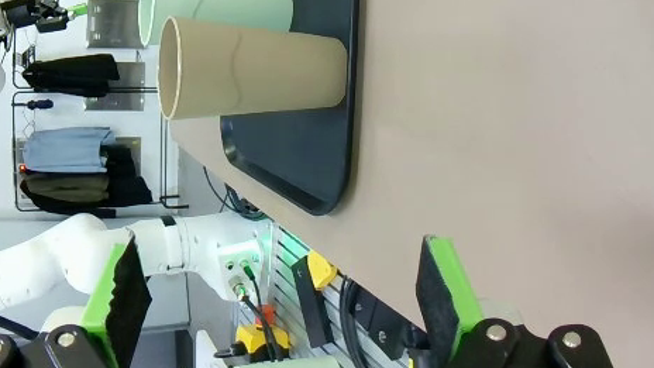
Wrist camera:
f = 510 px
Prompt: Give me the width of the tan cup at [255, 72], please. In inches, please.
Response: 2.8 inches

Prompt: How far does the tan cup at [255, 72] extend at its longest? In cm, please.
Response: 16.8 centimetres

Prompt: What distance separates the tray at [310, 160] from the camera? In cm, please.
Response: 51.8 centimetres

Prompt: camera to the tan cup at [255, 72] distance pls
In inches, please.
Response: 16.1 inches

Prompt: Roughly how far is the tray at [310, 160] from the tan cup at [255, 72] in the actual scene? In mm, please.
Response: 145 millimetres

